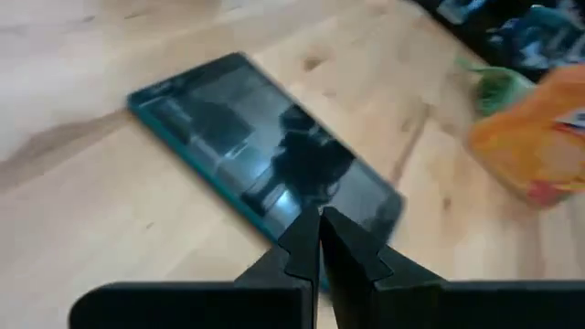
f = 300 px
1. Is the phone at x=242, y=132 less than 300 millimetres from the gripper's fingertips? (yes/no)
Yes.
